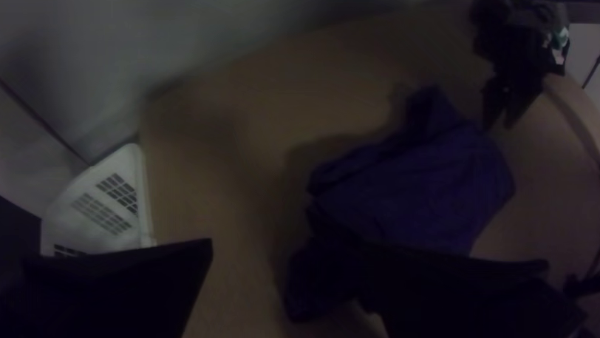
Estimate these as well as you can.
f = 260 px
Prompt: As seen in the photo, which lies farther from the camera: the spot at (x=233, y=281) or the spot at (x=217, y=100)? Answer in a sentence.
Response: Of the spot at (x=233, y=281) and the spot at (x=217, y=100), the one farther from the camera is the spot at (x=217, y=100).

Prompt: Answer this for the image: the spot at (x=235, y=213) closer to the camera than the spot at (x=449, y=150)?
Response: no

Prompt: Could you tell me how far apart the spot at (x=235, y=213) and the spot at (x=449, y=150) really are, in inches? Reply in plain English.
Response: Straight-line distance, the spot at (x=235, y=213) to the spot at (x=449, y=150): 12.2 inches.

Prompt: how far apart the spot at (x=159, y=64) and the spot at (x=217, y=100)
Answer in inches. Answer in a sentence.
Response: A string stretched from the spot at (x=159, y=64) to the spot at (x=217, y=100) would measure 11.1 inches.

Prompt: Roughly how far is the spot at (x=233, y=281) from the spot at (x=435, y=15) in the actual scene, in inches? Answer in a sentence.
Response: Taking depth into account, the spot at (x=233, y=281) and the spot at (x=435, y=15) are 31.3 inches apart.

